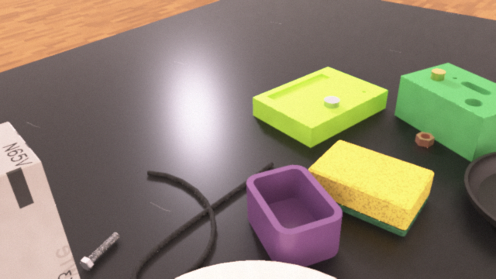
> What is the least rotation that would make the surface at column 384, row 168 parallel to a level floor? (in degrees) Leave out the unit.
0
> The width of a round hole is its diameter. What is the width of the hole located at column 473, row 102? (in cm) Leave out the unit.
1.7
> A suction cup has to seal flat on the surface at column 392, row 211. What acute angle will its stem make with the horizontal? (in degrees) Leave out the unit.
0
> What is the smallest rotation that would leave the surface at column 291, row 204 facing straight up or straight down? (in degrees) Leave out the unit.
0
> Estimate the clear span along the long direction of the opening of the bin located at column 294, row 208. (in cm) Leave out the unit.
6.5
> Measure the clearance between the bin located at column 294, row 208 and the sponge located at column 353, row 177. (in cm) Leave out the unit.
0.8
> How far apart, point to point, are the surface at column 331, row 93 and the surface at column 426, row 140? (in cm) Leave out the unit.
12.1
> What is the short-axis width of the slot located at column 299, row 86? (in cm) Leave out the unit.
1.6
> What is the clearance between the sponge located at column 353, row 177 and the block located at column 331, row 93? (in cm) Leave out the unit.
4.0
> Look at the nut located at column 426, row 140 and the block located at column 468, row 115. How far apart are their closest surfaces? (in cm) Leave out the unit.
0.6
